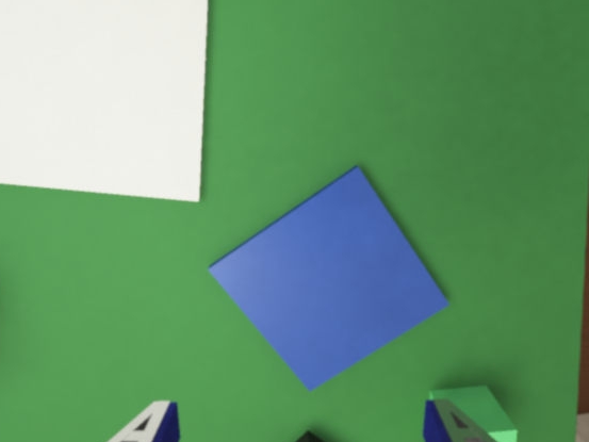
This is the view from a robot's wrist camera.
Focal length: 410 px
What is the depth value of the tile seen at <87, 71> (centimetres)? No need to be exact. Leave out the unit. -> 19
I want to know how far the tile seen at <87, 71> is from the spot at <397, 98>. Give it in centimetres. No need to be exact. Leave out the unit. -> 15
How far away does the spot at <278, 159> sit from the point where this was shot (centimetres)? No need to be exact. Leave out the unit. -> 20
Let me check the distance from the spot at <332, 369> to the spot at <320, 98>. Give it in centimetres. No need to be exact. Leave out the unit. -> 15
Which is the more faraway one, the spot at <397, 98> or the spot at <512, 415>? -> spot at <512, 415>
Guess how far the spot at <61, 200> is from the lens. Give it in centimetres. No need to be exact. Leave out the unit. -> 21
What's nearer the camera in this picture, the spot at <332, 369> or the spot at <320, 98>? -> spot at <320, 98>
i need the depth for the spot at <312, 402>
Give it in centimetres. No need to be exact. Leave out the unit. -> 25
